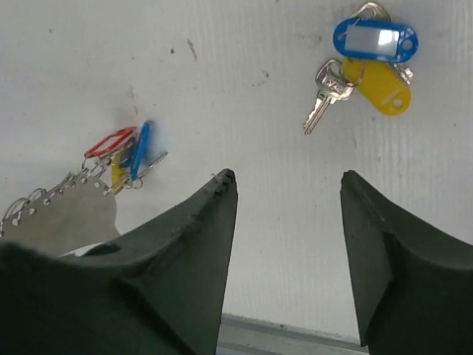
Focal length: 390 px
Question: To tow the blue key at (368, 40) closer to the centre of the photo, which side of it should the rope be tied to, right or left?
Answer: left

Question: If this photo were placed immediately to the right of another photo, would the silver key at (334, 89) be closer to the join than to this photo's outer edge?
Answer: no

